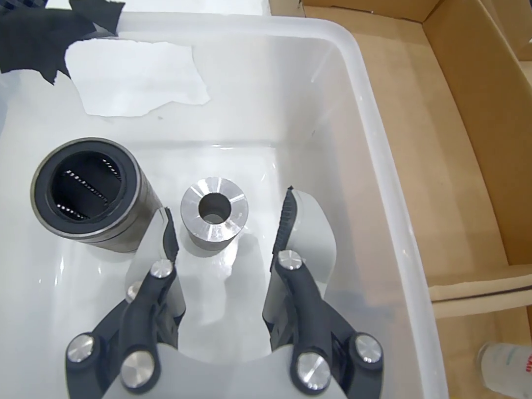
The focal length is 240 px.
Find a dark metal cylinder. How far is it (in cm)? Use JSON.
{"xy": [92, 193], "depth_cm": 14.4}
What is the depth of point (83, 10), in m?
0.096
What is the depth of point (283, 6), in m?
0.204
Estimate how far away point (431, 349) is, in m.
0.077
